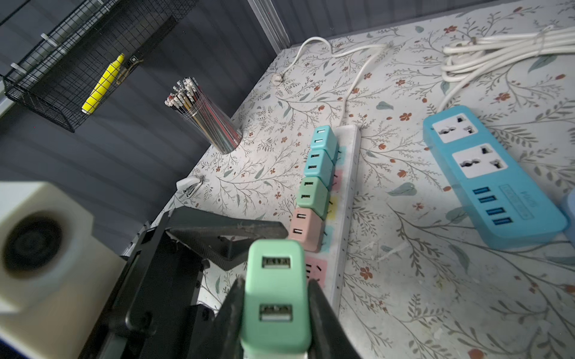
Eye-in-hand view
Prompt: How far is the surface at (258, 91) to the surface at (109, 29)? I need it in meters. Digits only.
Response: 0.382

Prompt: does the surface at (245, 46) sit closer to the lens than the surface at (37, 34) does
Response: No

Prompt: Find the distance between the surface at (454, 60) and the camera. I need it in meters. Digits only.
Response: 0.302

